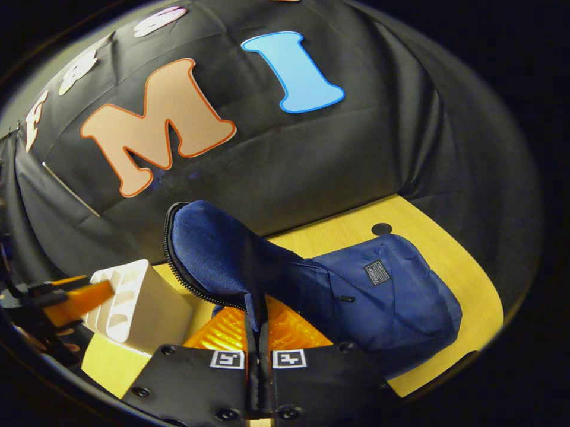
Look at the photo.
- Tell me how far into the scene point (x=365, y=91) sits, measured from the camera.
1) 337 millimetres
2) 168 millimetres
- 1
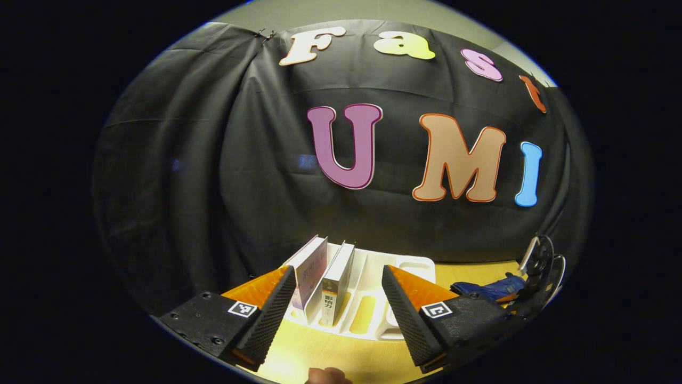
- Tell me how far into the scene point (x=240, y=125) sits, measured from the camera.
1) 345 millimetres
2) 234 millimetres
3) 508 millimetres
- 3
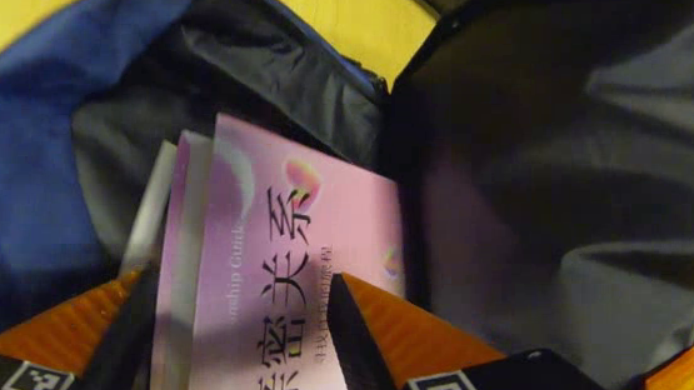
- Tell me how far into the scene point (x=429, y=328) sits, measured from the camera.
1) 76 millimetres
2) 173 millimetres
3) 115 millimetres
4) 261 millimetres
- 3
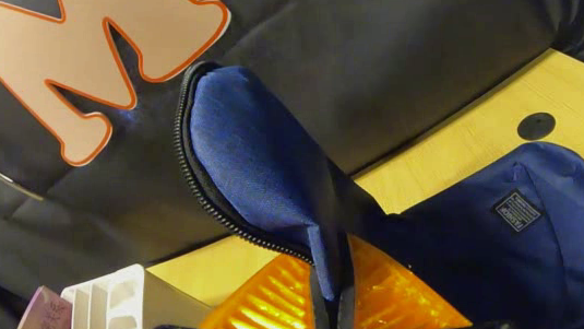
- Tell me how far into the scene point (x=129, y=188) sits, measured from the camera.
1) 268 millimetres
2) 514 millimetres
- 2
